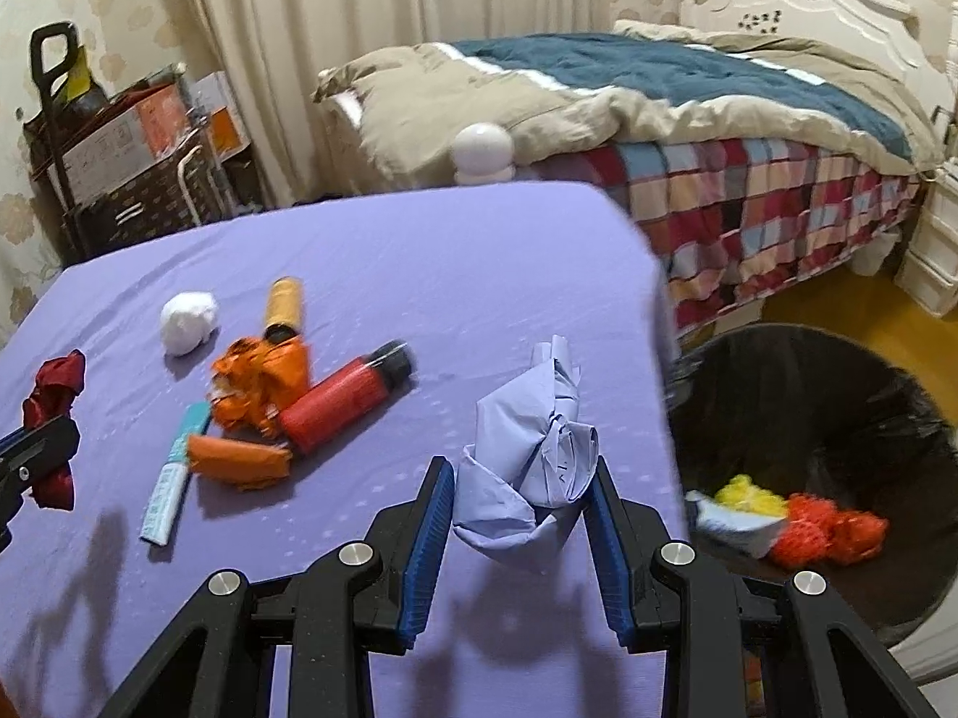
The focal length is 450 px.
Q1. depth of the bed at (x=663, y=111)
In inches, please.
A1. 19.5 in.

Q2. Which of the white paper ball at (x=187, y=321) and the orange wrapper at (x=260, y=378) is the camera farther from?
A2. The white paper ball.

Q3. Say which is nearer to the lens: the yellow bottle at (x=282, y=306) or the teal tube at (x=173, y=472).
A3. The teal tube.

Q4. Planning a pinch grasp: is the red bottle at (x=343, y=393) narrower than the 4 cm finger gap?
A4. Yes.

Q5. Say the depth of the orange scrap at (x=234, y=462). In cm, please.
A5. 15.7 cm.

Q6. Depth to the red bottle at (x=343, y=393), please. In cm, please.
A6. 18.6 cm.

